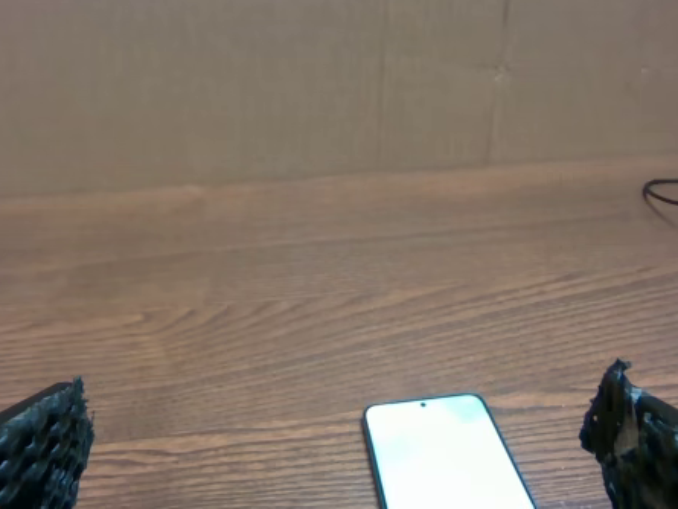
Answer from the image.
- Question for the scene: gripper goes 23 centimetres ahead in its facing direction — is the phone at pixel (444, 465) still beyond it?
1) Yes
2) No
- 2) No
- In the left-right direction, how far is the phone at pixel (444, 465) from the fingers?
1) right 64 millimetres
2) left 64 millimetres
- 1) right 64 millimetres
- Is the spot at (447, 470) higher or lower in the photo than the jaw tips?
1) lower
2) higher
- 1) lower
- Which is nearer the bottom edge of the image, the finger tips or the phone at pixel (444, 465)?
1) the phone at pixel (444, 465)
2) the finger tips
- 1) the phone at pixel (444, 465)
